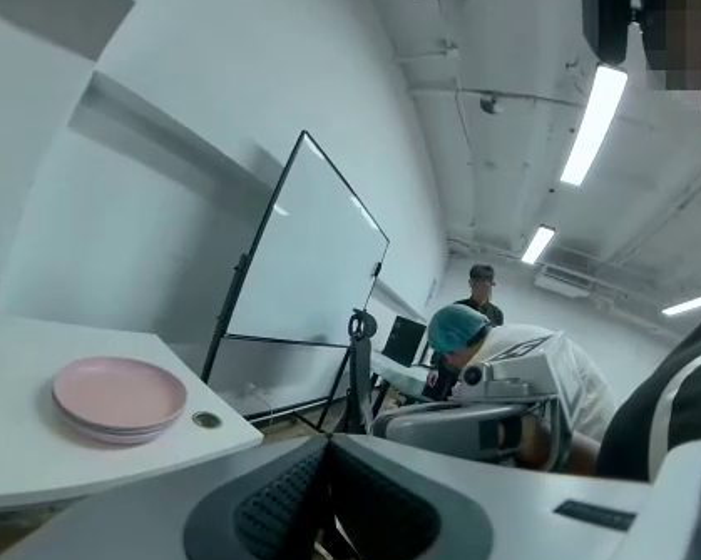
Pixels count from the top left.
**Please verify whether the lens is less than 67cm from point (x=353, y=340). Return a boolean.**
False

